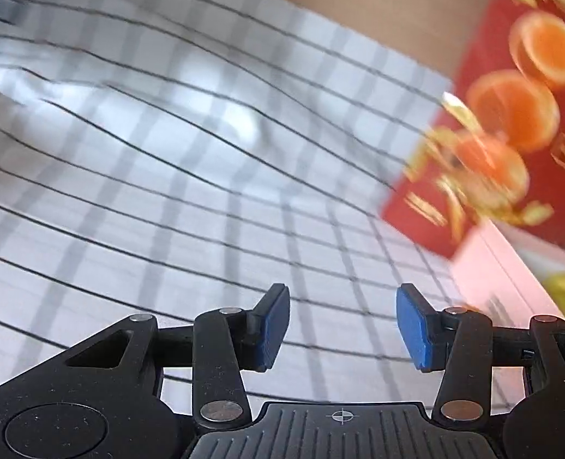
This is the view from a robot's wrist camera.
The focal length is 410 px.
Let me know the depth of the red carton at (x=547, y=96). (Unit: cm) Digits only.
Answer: 31.0
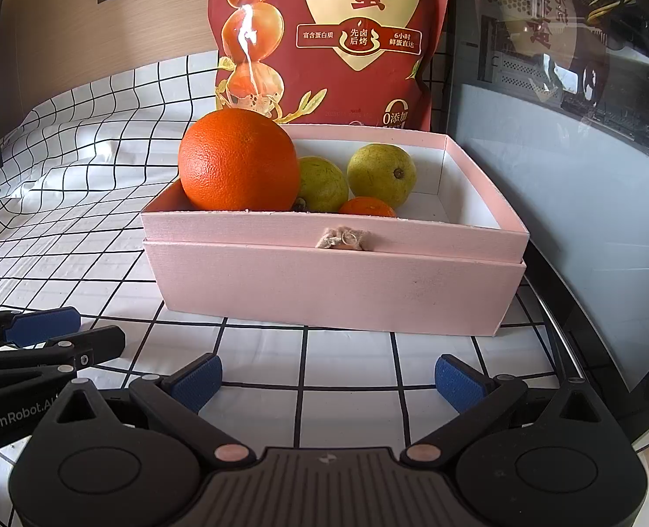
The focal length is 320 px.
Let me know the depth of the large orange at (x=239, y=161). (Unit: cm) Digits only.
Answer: 15.7
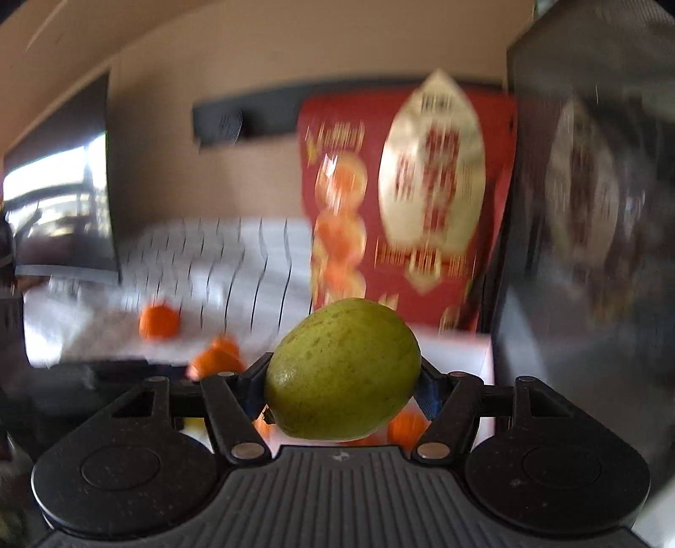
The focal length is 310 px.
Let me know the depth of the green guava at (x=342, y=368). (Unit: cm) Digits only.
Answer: 9.8
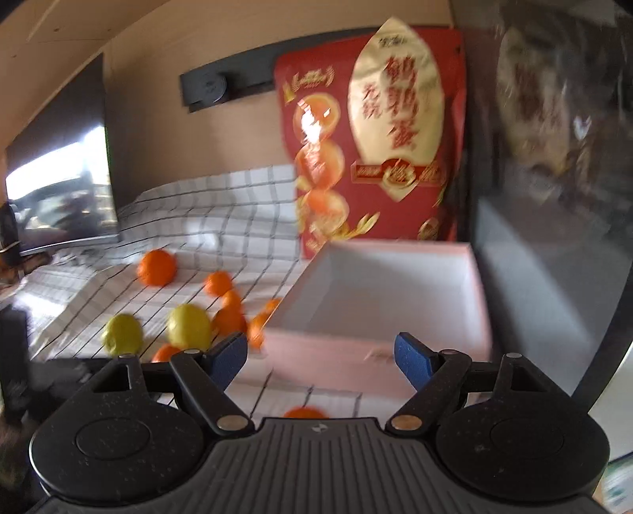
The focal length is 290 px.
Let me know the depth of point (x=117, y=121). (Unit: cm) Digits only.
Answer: 53.2
